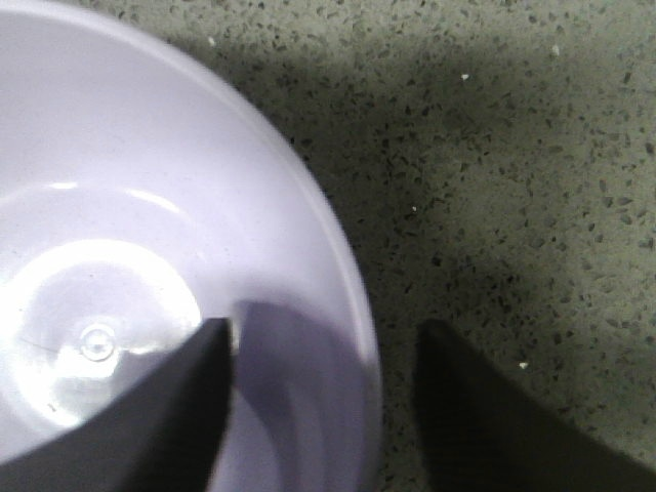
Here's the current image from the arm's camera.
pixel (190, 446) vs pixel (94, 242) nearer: Pixel (190, 446).
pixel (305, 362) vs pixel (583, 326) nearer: Pixel (305, 362).
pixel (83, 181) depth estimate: 4.9 inches.
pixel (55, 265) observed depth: 5.2 inches.
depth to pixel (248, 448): 4.9 inches.
